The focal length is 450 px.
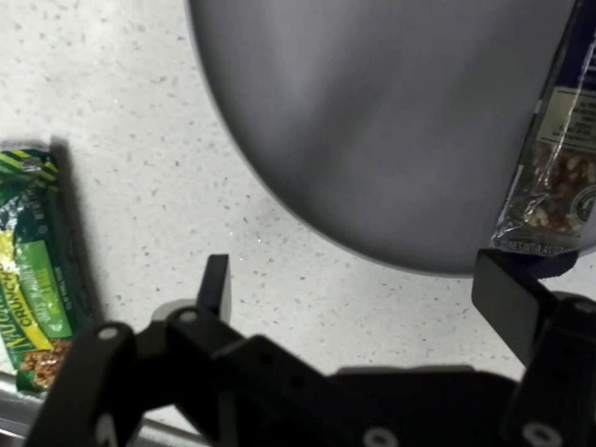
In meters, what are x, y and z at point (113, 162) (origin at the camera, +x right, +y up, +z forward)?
(-0.087, 0.029, 0.208)

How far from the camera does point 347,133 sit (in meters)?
0.211

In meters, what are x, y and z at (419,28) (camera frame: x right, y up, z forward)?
(0.052, 0.083, 0.196)

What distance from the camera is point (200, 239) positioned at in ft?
0.749

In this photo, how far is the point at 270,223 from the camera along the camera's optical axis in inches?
8.99

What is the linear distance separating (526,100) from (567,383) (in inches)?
6.47

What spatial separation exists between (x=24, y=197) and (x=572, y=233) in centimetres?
24.5

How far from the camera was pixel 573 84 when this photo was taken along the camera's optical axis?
0.195m

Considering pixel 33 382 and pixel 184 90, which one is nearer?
pixel 184 90

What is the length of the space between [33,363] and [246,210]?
0.132 meters

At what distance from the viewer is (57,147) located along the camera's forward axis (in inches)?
7.98

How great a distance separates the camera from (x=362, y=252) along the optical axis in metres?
0.220

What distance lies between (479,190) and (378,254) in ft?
0.194

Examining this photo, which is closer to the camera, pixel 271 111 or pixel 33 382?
pixel 271 111

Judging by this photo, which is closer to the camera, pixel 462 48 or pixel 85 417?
pixel 85 417

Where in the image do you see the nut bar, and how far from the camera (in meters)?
(573, 137), 0.199 meters

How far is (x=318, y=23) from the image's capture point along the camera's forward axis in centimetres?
19.1

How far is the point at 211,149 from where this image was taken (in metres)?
0.210

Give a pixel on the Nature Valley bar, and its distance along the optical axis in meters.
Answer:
(12, 260), 0.195 meters
